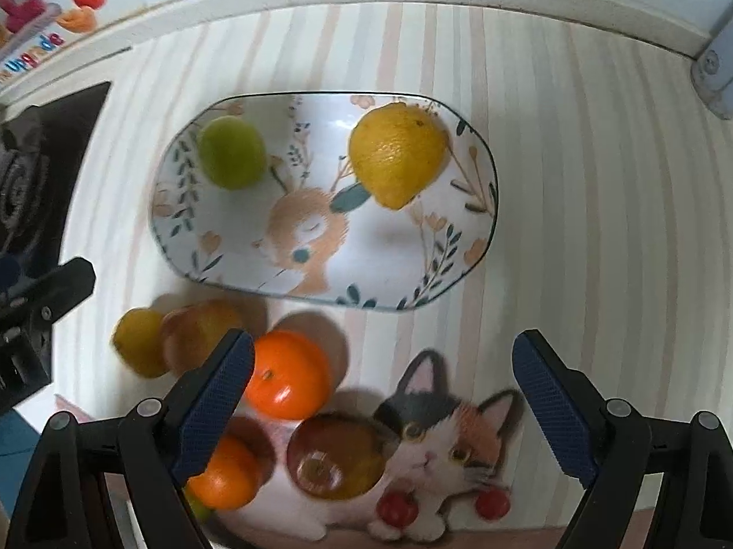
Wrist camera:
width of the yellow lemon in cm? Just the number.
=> 6.6
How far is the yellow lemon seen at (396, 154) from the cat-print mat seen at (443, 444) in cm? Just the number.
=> 20.3
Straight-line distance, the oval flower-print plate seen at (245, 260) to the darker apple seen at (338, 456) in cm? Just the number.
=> 15.7
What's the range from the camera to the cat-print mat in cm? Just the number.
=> 22.5
